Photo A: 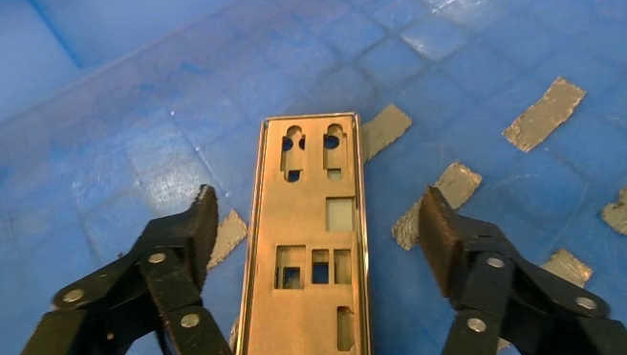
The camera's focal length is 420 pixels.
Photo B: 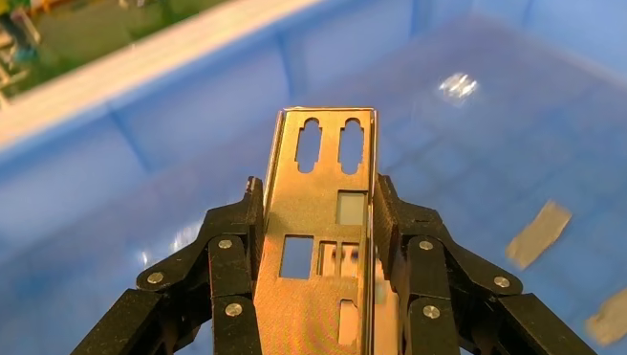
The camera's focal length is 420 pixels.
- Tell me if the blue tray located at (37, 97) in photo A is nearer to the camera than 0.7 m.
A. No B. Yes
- B.
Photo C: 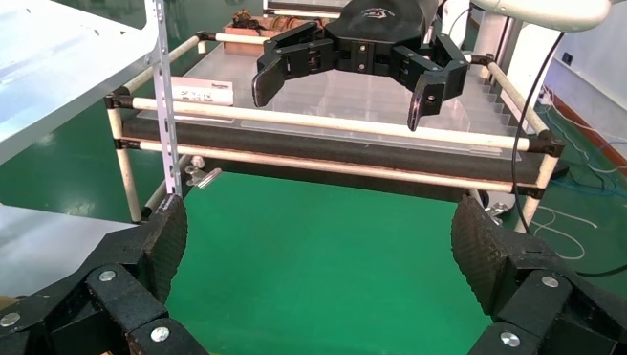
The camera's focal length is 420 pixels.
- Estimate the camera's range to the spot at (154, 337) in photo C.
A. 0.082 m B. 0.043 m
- A.
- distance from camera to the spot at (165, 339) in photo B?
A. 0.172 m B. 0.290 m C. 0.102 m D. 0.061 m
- C.
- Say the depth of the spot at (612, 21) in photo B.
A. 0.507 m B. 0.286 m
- B.
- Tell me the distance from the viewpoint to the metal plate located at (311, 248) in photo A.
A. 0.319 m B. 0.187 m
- B.
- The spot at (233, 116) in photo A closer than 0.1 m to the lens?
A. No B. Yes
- A.
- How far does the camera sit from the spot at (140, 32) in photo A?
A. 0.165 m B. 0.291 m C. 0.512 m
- B.
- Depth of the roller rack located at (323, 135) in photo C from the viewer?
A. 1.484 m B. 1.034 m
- B.
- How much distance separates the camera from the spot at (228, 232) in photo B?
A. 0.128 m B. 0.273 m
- A.
